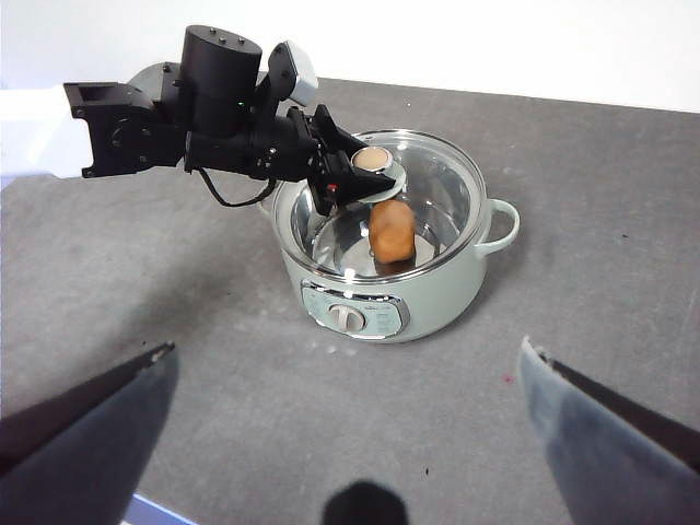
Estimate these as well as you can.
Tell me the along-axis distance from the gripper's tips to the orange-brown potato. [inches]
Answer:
About 16.6 inches along the axis.
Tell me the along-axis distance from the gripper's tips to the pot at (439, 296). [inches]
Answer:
About 13.8 inches along the axis.
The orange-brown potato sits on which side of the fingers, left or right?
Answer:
Hmm, right.
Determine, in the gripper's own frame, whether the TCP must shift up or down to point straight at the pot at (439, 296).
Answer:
The gripper should go down.
